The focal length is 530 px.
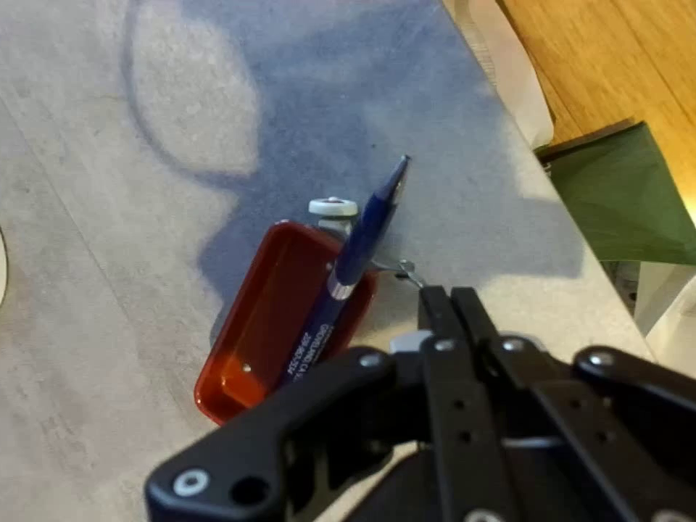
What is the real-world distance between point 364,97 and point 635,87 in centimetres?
80.9

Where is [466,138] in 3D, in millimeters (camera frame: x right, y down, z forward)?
(49, -50, 218)

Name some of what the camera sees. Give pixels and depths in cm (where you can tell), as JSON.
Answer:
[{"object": "blue pen", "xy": [357, 249], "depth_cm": 20.3}, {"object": "thin wire handle", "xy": [412, 275]}]

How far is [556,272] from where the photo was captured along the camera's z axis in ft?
0.70

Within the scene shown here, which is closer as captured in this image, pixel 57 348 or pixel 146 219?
pixel 146 219

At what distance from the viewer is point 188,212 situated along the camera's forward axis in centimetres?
27.1

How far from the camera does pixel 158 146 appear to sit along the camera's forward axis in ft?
0.89

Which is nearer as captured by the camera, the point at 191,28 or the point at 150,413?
the point at 191,28

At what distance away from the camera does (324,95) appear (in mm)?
236

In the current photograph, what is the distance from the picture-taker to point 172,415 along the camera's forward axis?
11.77 inches

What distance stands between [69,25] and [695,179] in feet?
3.00

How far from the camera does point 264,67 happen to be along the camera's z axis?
9.57 inches

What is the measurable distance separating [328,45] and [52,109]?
0.535ft

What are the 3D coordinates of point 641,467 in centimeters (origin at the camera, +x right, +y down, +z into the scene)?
(4.3, 3.1, 7.8)

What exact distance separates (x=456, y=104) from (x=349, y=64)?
50 millimetres

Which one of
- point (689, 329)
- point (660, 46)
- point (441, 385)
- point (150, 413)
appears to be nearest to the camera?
point (441, 385)

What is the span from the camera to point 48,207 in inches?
11.97

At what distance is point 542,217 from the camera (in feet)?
0.70
